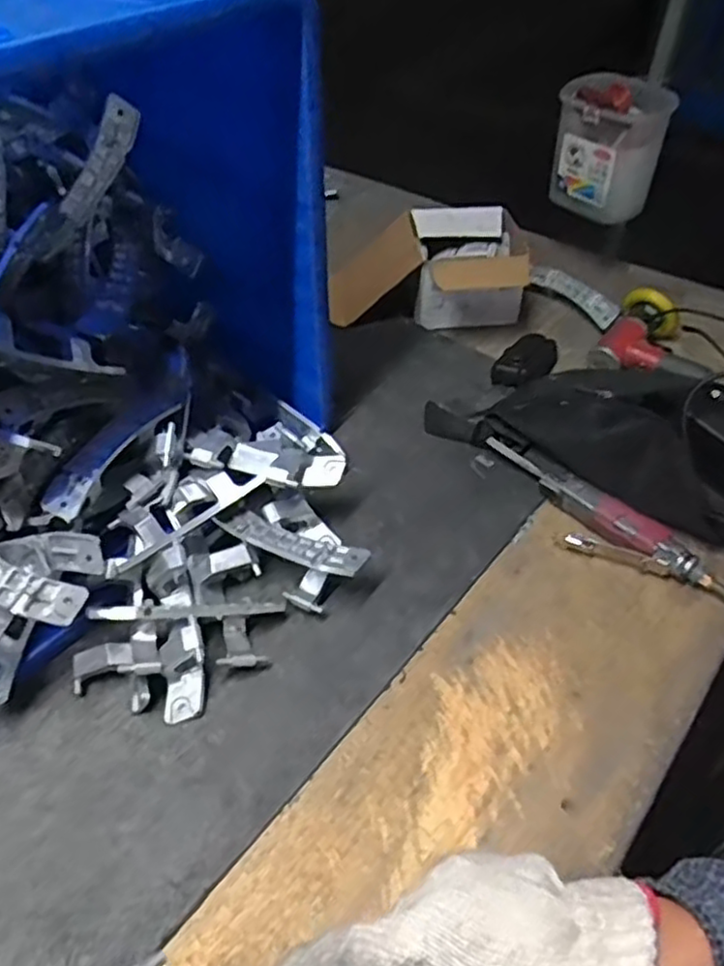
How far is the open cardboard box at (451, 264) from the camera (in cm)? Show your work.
Edge pixels: (329, 277), (530, 272)
Physical span ≈ 26.3 cm
Apparent span = √((530 − 329)² + (277 − 272)²) = 201 px
Focal length ≈ 700 px
Distance from the camera = focal length × physical span / apparent span = 700 × 26.3 / 201 = 91.6 cm
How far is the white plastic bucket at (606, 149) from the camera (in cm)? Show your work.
Edge pixels: (629, 76), (582, 217)
Physical span ≈ 19.6 cm
Apparent span = √((629 − 582)² + (217 − 76)²) = 149 px
Distance from the camera = focal length × physical span / apparent span = 700 × 19.6 / 149 = 92.1 cm
